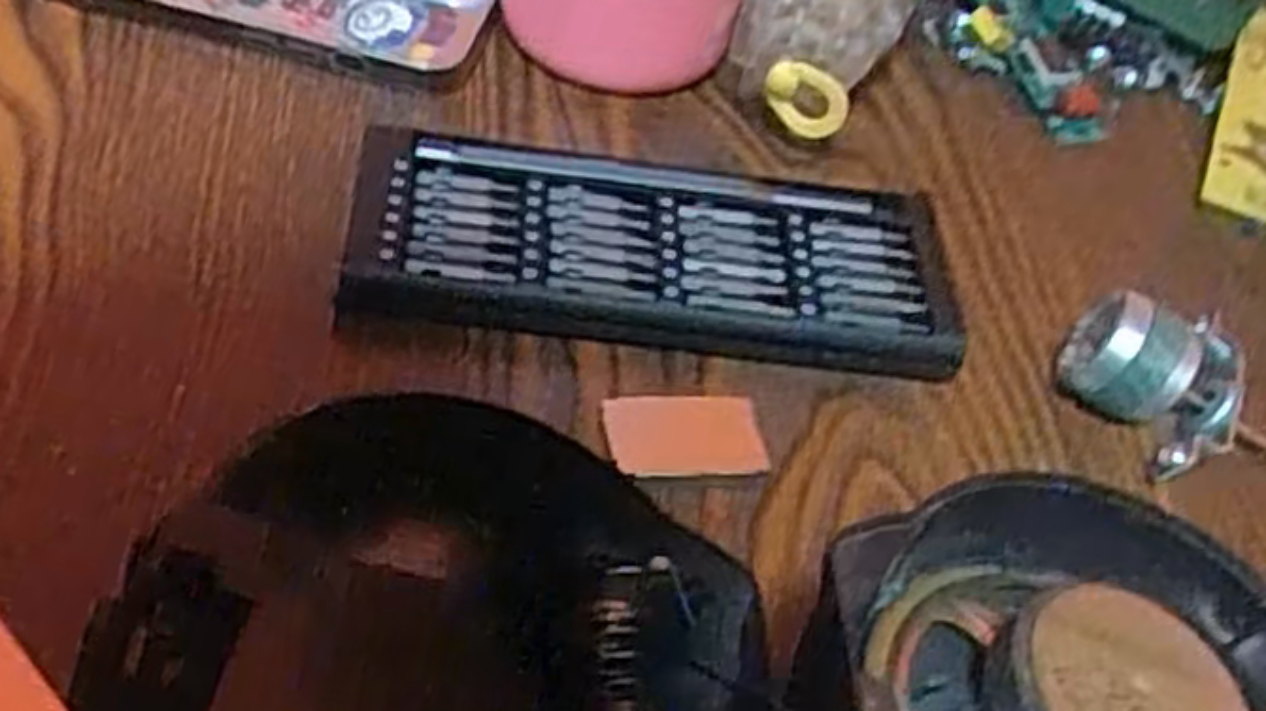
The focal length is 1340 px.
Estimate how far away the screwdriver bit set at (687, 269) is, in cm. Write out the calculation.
Opposite edges: (348, 223), (957, 299)
Real size ≈ 15.3 cm
Size in the image = √((957 - 348)² + (299 - 223)²) = 614 px
Distance from the camera = focal length × real size / size in the image = 1340 × 15.3 / 614 = 33.4 cm
